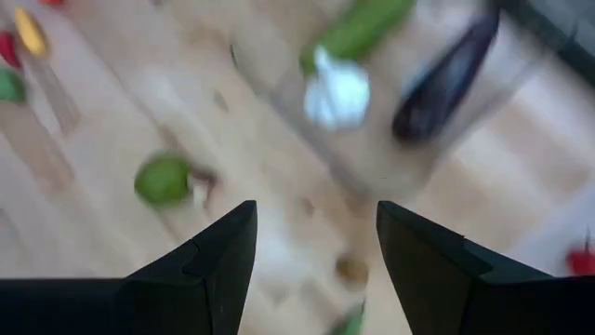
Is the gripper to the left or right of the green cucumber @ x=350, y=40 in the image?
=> left
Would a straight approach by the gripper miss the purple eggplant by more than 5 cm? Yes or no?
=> yes
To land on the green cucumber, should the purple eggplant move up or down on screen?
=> up
